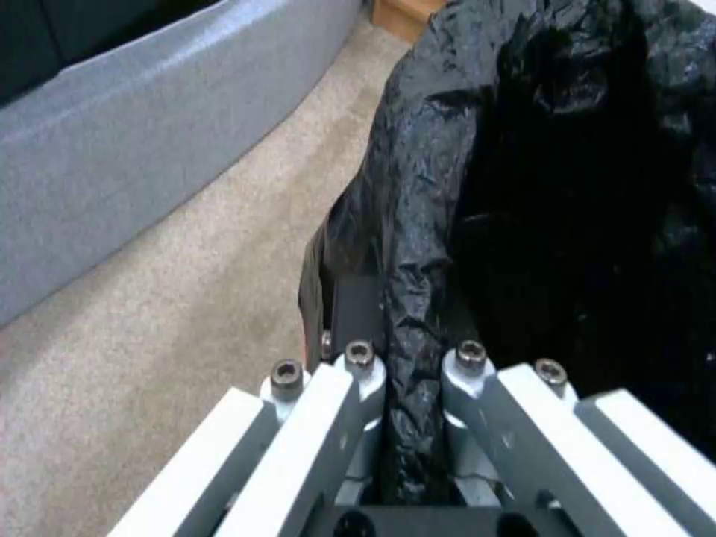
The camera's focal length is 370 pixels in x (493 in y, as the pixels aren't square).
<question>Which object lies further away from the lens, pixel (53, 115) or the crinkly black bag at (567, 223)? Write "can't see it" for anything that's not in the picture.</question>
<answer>Pixel (53, 115).</answer>
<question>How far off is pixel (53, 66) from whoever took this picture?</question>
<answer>It's about 36.7 cm away.</answer>
